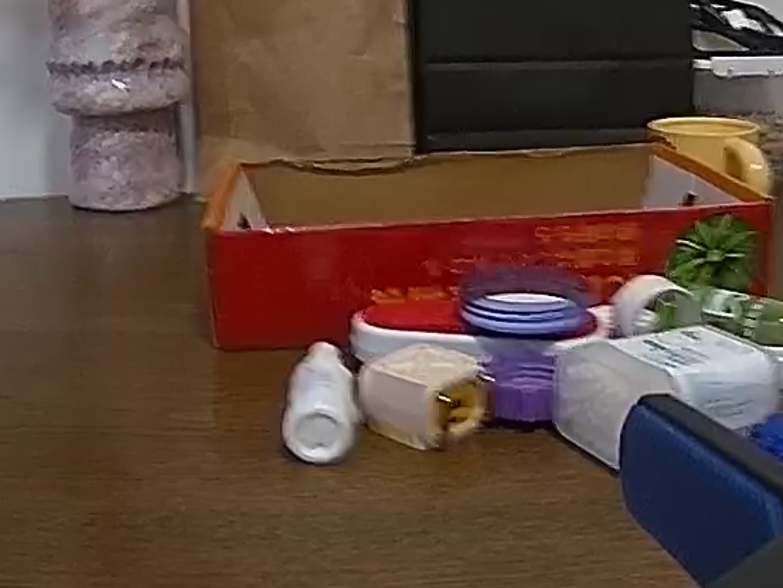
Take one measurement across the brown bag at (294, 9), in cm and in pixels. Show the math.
Physical size ≈ 21.3 cm
Opposite edges: (189, 15), (406, 3)
Size in pixels = √((406 - 189)² + (15 - 3)²) = 217 px
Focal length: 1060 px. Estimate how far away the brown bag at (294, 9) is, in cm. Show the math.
Depth = focal length · physical size / size in pixels = 1060 · 21.3 / 217 = 104.0 cm
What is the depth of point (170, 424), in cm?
49.4
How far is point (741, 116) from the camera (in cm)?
94.3
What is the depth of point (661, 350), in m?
0.435
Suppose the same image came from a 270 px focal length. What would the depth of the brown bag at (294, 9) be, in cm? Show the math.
Depth = focal length · physical size / size in pixels = 270 · 21.3 / 217 = 26.5 cm
